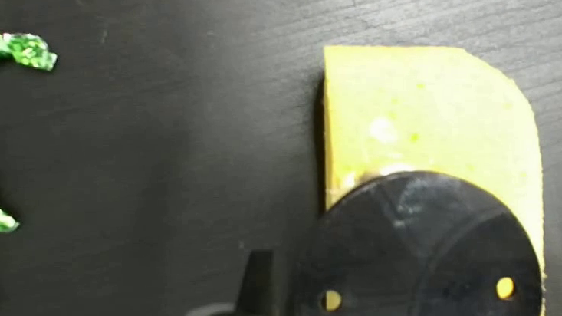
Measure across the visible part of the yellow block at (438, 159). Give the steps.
Actual size: about 7.5 cm
Endpoints: (326, 159), (540, 159)
Size in the image = 540 - 326 = 214 px
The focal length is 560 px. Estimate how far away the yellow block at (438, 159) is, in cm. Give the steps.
Depth = focal length * actual size / size in the image = 560 * 7.5 / 214 = 19.6 cm
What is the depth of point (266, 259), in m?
0.15
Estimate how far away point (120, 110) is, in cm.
23.1
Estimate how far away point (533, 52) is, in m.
0.24
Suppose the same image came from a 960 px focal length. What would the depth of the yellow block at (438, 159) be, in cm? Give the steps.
Depth = focal length * actual size / size in the image = 960 * 7.5 / 214 = 33.6 cm
